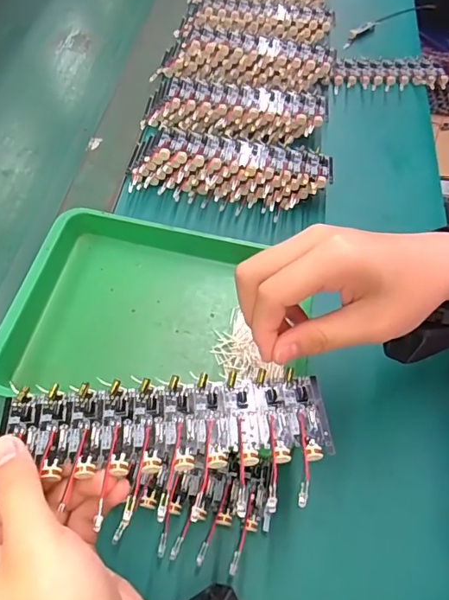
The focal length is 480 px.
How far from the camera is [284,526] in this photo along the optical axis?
305 millimetres

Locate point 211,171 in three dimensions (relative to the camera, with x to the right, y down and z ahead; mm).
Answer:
(-13, -122, 428)

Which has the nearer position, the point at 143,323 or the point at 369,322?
the point at 369,322

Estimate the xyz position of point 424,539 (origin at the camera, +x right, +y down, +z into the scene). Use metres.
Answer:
(0.123, 0.143, 0.317)

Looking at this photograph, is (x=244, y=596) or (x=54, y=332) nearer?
(x=244, y=596)

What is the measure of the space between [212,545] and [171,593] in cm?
3.3

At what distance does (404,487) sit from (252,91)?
375 millimetres

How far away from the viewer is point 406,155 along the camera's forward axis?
0.495m

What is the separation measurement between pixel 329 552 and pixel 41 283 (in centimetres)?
27.1

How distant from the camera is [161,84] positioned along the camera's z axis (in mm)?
497

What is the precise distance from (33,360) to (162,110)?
270 mm

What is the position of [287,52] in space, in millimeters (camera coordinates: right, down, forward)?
(69, -278, 506)

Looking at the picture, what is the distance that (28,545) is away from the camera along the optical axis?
19.4 centimetres

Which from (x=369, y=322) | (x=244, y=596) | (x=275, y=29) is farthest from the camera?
(x=275, y=29)

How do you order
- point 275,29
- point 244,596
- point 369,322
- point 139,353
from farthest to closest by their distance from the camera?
point 275,29, point 139,353, point 244,596, point 369,322

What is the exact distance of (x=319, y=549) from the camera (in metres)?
0.305

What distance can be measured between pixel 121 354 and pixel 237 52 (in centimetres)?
35.2

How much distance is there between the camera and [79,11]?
3.288 feet

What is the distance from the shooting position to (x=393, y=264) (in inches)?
9.51

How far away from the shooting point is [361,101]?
525mm

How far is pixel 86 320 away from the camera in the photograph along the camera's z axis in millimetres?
368

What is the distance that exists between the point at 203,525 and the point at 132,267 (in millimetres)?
199

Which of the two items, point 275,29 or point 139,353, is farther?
point 275,29
